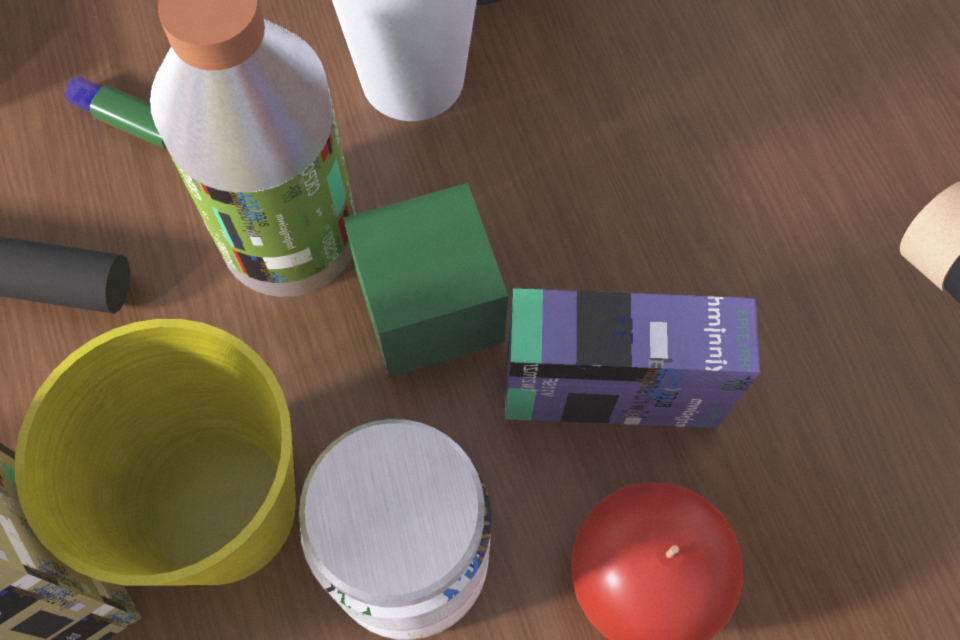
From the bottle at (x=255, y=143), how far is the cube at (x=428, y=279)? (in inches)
3.4
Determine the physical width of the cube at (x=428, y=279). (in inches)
2.0
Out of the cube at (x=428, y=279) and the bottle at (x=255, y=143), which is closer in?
bottle
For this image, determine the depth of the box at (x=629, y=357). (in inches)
14.6
